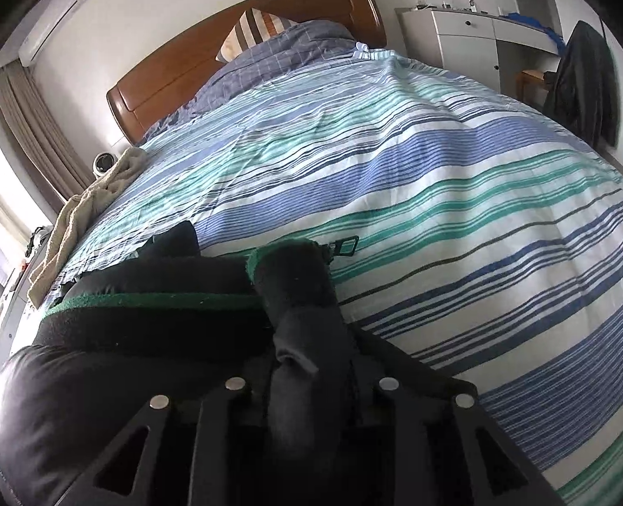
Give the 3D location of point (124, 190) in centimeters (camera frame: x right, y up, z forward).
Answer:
(-57.0, 20.3, 60.7)

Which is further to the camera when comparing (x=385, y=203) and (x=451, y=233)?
(x=385, y=203)

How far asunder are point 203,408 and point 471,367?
0.339ft

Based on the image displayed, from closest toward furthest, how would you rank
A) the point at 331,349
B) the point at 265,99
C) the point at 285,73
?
the point at 331,349 → the point at 265,99 → the point at 285,73

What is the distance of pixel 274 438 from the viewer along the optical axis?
59 millimetres

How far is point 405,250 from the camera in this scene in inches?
5.26

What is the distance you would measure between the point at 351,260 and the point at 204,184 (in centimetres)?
25.4

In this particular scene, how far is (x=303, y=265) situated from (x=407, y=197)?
0.093 m

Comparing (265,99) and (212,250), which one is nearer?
(212,250)

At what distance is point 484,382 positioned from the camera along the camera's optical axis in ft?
0.251

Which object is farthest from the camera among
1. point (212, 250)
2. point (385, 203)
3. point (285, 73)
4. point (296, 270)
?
point (285, 73)

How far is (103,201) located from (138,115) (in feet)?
3.707

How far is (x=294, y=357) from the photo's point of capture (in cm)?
8.4

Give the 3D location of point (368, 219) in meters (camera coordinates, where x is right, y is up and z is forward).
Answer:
(0.036, 0.022, 0.159)

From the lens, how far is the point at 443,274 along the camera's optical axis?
11.7 cm

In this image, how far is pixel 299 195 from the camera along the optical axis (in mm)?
202

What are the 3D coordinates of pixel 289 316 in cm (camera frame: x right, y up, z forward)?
(-0.9, -2.5, 9.7)

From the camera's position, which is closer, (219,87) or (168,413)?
(168,413)

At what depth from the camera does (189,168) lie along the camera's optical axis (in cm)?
40.7

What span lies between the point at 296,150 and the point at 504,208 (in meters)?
0.219

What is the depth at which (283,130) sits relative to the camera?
1.151ft

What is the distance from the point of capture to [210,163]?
1.223ft

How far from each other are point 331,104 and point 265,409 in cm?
43.1
